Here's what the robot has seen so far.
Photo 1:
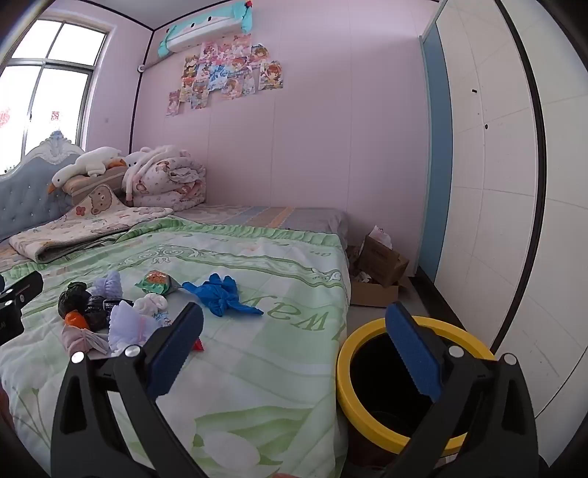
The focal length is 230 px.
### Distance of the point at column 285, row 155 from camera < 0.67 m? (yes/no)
no

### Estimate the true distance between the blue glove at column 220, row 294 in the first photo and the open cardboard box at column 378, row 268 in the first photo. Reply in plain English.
The estimated distance from the open cardboard box at column 378, row 268 in the first photo to the blue glove at column 220, row 294 in the first photo is 1.24 m.

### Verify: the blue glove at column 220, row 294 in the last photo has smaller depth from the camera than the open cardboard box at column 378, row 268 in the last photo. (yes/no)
yes

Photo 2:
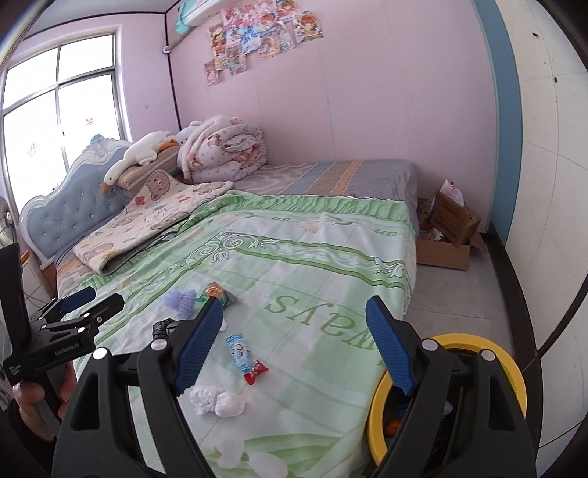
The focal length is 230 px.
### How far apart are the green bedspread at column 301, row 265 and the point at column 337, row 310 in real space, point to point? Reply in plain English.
A straight line from the green bedspread at column 301, row 265 to the point at column 337, row 310 would be 0.16 m long.

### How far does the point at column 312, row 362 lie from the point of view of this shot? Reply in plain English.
The distance from the camera to the point at column 312, row 362 is 0.31 m.

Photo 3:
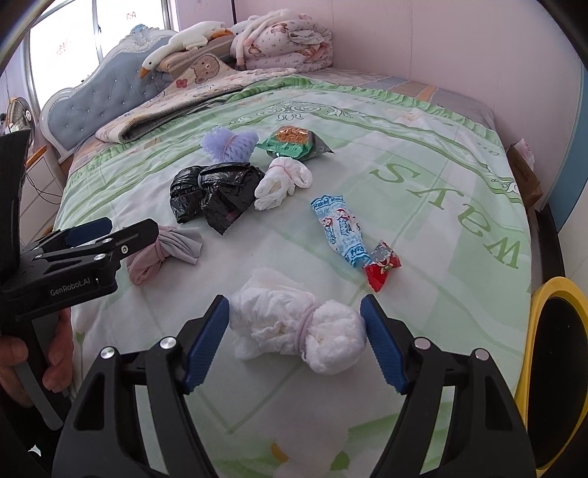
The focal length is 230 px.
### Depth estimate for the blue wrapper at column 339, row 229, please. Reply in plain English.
The camera is separated from the blue wrapper at column 339, row 229 by 0.18 m.

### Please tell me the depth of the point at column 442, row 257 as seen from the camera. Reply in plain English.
Seen from the camera, the point at column 442, row 257 lies at a depth of 0.17 m.

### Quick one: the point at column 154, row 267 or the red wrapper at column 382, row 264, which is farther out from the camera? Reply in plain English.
Depth comparison of the red wrapper at column 382, row 264 and the point at column 154, row 267: the farther is the point at column 154, row 267.

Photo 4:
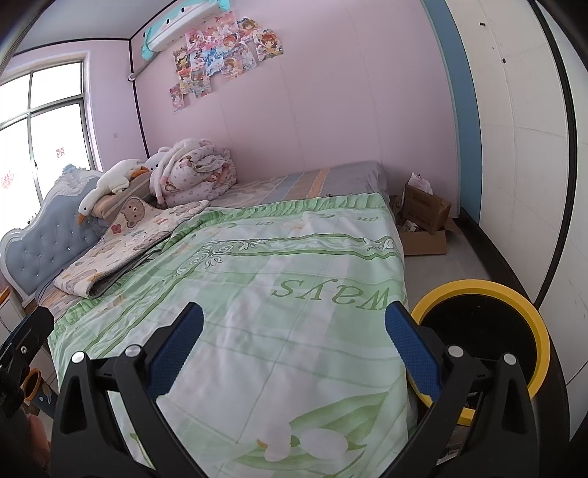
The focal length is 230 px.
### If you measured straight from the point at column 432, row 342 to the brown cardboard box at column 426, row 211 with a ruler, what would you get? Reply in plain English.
The distance of the point at column 432, row 342 from the brown cardboard box at column 426, row 211 is about 1.41 m.

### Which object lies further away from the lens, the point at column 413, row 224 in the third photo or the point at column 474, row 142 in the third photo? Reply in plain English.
Comparing the point at column 474, row 142 in the third photo and the point at column 413, row 224 in the third photo, the more distant object is the point at column 474, row 142 in the third photo.

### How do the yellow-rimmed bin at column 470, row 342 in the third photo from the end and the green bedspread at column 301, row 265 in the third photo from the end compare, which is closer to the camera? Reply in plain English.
Measured from the camera, the closer of the yellow-rimmed bin at column 470, row 342 in the third photo from the end and the green bedspread at column 301, row 265 in the third photo from the end is the yellow-rimmed bin.

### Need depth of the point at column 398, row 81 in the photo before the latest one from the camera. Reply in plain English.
The image puts the point at column 398, row 81 in the photo before the latest one at a depth of 0.95 m.

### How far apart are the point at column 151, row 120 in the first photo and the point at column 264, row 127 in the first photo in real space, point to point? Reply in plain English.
The point at column 151, row 120 in the first photo and the point at column 264, row 127 in the first photo are 1.37 m apart.

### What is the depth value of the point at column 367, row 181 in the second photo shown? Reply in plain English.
The point at column 367, row 181 in the second photo shown is at a depth of 1.05 m.

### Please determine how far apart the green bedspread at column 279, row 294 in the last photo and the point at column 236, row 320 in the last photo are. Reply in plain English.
The estimated distance from the point at column 236, row 320 in the last photo to the green bedspread at column 279, row 294 in the last photo is 0.10 m.

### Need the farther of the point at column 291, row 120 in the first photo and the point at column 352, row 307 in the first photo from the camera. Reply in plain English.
Comparing the point at column 352, row 307 in the first photo and the point at column 291, row 120 in the first photo, the more distant object is the point at column 291, row 120 in the first photo.

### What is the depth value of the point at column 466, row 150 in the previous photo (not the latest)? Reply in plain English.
The camera sees the point at column 466, row 150 in the previous photo (not the latest) at a depth of 0.31 m.

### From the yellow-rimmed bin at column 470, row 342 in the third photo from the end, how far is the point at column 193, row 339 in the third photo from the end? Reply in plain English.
Between the yellow-rimmed bin at column 470, row 342 in the third photo from the end and the point at column 193, row 339 in the third photo from the end, the distance is 0.41 m.

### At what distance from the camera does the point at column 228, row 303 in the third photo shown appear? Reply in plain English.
The camera depth at the point at column 228, row 303 in the third photo shown is 0.12 m.

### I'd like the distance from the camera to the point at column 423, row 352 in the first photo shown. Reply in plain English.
From the lens, the point at column 423, row 352 in the first photo shown is about 0.07 m away.

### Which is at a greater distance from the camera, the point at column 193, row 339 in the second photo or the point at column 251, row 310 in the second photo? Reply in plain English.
Looking at the point at column 193, row 339 in the second photo and the point at column 251, row 310 in the second photo, the one further back is the point at column 251, row 310 in the second photo.

